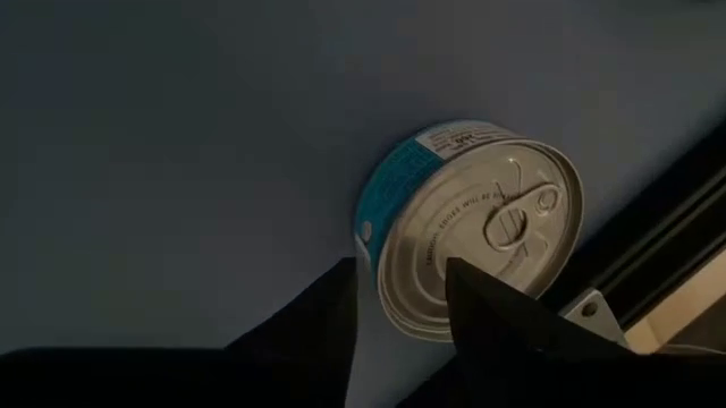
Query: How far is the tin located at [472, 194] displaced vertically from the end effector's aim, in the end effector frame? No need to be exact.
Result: up by 2cm
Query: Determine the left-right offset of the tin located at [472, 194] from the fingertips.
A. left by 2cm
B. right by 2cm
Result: B. right by 2cm
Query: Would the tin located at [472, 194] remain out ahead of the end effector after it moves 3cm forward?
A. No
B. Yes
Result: A. No
